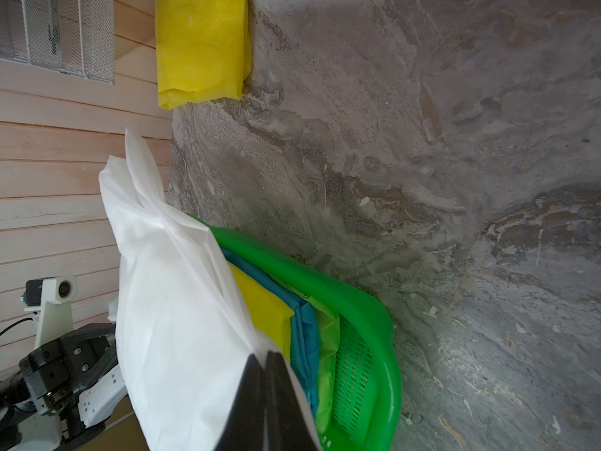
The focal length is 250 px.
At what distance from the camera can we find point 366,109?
0.28 meters

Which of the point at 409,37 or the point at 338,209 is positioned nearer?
the point at 409,37

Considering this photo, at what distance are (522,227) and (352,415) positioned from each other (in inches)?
10.66

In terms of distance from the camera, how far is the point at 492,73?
0.702 feet

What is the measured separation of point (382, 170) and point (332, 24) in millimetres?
165

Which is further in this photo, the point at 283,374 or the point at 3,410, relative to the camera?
the point at 3,410

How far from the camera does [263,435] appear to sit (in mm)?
63

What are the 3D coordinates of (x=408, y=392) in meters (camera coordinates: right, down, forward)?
(0.115, 0.169, 0.292)

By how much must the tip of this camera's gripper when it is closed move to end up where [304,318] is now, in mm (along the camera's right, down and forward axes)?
(13, 34, 152)

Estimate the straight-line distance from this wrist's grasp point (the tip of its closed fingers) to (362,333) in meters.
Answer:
0.12

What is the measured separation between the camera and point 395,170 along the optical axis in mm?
267

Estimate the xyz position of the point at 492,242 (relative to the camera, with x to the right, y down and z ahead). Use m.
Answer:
(0.156, 0.013, 0.229)

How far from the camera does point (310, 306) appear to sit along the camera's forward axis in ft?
0.82

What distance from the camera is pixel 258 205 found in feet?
1.33

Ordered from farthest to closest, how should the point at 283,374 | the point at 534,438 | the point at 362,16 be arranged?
1. the point at 362,16
2. the point at 534,438
3. the point at 283,374

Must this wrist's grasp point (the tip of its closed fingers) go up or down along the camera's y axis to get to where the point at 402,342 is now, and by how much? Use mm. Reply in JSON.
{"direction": "down", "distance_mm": 68}

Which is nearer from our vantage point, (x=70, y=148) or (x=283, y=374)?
(x=283, y=374)

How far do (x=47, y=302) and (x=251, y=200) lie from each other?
0.960ft

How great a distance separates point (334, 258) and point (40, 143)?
0.60m

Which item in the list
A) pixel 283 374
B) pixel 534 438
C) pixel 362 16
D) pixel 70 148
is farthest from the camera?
pixel 70 148

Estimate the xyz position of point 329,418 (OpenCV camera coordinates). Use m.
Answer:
(0.036, 0.239, 0.343)

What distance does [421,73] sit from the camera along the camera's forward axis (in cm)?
24.2

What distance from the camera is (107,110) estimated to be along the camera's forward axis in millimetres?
499

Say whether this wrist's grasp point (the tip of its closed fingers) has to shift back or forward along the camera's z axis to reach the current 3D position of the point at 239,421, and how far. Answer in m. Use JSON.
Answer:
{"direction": "back", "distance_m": 0.033}

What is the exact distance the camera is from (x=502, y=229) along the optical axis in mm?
224

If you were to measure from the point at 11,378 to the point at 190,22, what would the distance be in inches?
21.39

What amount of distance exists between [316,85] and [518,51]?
0.18 metres
